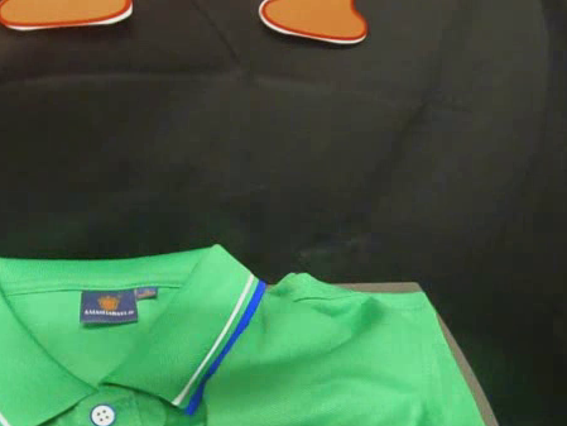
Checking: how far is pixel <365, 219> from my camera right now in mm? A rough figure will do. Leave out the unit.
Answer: 773
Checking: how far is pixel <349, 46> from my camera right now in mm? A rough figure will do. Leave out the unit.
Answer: 591
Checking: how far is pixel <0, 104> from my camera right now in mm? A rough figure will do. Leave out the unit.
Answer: 431
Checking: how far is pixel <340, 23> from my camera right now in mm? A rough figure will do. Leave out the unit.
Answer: 565
